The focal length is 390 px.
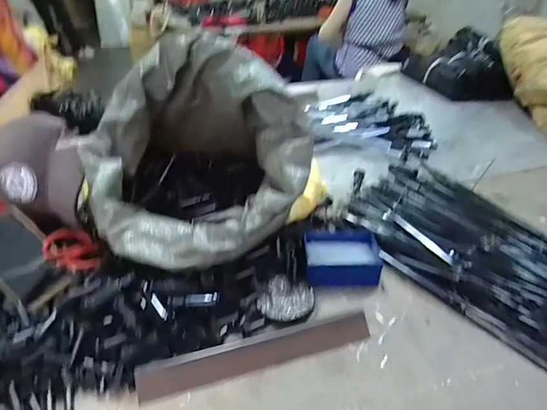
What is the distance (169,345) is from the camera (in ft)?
1.513

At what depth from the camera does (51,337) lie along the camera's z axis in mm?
464

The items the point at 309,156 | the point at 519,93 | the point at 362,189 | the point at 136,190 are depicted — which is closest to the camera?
the point at 309,156

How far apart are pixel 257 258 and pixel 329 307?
12.7 cm

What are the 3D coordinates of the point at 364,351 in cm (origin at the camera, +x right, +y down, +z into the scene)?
(11.3, 18.2, 48.1)

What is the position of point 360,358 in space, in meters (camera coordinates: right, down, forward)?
(0.107, 0.188, 0.474)

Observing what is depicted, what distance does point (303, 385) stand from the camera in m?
0.439

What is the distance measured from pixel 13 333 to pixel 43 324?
0.034 metres

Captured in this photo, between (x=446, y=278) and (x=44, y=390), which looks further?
(x=446, y=278)

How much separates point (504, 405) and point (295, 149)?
393 millimetres

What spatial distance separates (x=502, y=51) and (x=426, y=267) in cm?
124.3

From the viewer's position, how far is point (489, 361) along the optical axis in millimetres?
468

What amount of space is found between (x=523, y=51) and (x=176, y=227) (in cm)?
141.8

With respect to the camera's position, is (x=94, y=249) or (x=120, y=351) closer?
(x=120, y=351)

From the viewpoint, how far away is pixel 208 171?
0.712m

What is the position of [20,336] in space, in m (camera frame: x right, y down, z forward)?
(-0.300, 0.157, 0.460)

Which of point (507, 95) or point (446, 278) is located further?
point (507, 95)

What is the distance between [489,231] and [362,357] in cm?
32.3

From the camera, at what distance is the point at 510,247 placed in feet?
1.975

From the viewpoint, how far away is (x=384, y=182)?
78.1 cm

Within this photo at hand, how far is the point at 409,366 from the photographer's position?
46.8 centimetres

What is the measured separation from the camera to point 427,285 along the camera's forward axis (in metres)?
0.556

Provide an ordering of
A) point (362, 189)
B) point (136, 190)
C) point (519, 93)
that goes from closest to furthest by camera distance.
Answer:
point (136, 190), point (362, 189), point (519, 93)
